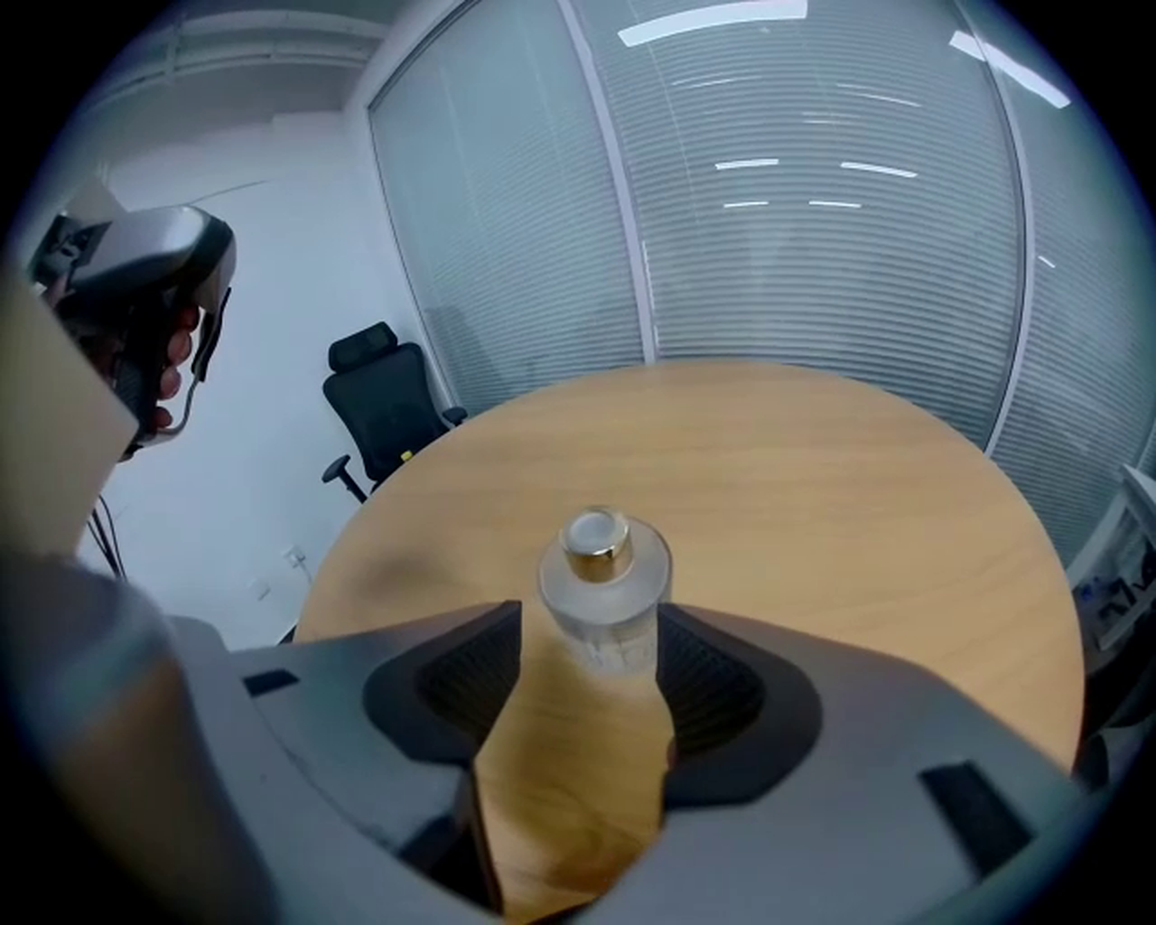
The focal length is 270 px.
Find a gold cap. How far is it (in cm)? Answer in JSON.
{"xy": [596, 537], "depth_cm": 11.1}
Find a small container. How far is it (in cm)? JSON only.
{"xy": [604, 577], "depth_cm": 11.2}
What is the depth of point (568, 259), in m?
0.705
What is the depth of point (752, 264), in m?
0.510
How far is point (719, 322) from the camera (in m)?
0.634
